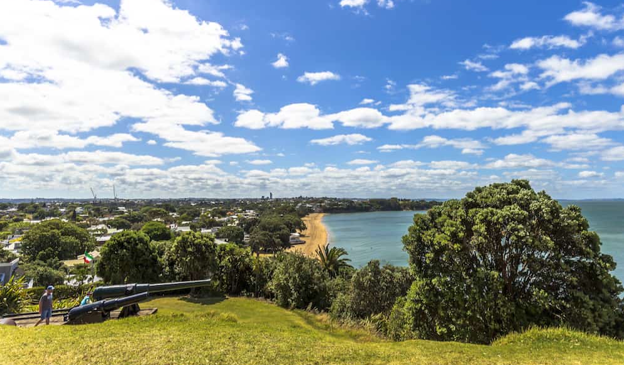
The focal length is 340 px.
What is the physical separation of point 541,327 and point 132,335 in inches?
545

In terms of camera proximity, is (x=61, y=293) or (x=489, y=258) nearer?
(x=489, y=258)

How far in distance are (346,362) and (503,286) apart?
28.3 feet

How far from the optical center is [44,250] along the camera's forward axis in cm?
6929

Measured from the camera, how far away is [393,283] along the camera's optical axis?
24.5 m

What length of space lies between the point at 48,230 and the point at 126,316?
7316 centimetres

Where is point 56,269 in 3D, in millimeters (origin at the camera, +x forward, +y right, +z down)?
(57218, -37573, 12804)

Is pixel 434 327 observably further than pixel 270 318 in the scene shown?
No

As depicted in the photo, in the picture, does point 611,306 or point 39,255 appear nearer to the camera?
point 611,306

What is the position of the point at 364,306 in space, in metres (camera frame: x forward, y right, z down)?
(24.21, 3.92, 8.75)

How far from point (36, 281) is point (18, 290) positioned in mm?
34771

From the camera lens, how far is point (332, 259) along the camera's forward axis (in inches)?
1339

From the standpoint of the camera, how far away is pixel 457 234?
556 inches

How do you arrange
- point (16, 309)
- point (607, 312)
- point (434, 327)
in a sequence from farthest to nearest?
point (16, 309)
point (434, 327)
point (607, 312)

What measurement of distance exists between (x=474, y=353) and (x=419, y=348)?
63.2 inches

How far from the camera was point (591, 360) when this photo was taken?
27.9 ft

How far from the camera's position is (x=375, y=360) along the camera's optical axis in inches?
363

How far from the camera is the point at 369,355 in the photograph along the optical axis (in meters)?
9.67

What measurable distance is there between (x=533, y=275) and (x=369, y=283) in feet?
41.0

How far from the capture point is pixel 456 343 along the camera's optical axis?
11222mm

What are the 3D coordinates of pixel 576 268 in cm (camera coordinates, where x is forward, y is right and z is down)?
(1262, 1073, 350)

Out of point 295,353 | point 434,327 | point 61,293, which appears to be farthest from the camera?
point 61,293

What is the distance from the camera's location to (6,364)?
8691mm
